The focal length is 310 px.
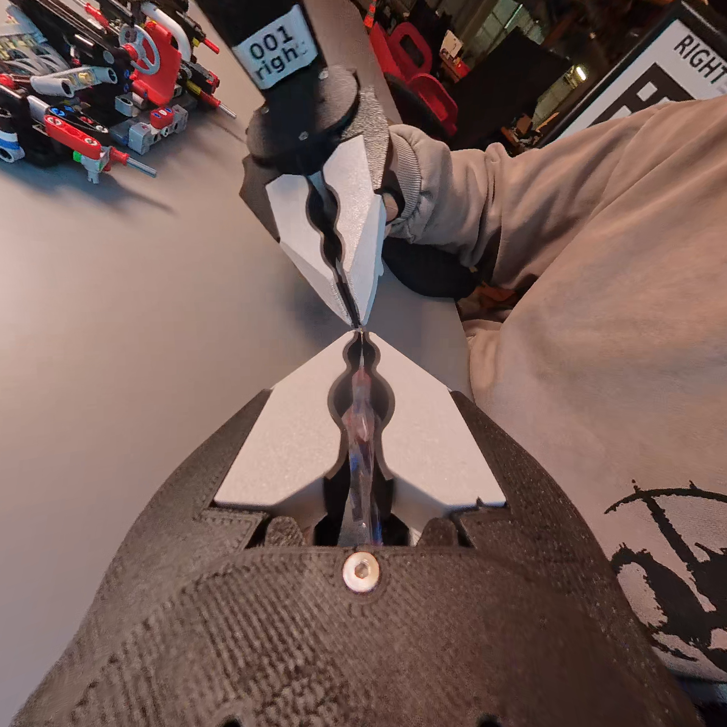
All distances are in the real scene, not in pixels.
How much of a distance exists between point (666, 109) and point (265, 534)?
0.458 metres

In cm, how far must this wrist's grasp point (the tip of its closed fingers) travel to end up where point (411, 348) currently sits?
14.9

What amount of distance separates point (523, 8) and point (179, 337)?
23.757 feet

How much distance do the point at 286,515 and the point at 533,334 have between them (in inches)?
11.68

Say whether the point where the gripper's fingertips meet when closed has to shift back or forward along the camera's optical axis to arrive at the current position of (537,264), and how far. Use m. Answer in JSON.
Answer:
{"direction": "forward", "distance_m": 0.220}

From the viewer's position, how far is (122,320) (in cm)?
15.7

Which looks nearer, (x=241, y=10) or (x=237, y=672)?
(x=237, y=672)

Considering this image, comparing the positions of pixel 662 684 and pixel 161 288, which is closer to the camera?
pixel 662 684

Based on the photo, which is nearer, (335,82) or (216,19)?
(216,19)

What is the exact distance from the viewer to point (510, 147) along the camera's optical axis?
8.865 ft

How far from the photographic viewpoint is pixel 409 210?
1.017ft

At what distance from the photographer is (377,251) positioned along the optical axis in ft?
0.501

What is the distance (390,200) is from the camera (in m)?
0.198

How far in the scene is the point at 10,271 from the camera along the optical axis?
5.52 inches

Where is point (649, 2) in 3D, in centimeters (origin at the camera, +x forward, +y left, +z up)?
(404.9, -379.2, 478.7)

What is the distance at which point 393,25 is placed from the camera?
4.382 m

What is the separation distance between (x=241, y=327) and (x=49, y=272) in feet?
0.299

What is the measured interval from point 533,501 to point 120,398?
0.166 m

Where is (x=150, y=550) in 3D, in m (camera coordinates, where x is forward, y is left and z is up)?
(0.056, 0.039, -0.035)

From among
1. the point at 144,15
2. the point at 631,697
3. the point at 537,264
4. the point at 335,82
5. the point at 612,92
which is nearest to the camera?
the point at 631,697

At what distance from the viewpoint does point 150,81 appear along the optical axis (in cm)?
22.7

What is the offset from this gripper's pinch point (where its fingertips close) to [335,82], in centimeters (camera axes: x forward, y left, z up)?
(2.0, 1.6, 14.5)

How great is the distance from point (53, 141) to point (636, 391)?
1.311 ft

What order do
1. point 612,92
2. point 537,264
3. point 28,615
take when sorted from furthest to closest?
1. point 612,92
2. point 537,264
3. point 28,615

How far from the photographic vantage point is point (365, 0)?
4.096m

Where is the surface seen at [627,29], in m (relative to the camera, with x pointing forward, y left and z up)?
(4.292, -3.722, 4.702)

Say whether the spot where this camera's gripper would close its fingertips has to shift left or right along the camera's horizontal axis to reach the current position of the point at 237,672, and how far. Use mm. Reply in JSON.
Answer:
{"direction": "left", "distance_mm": 17}
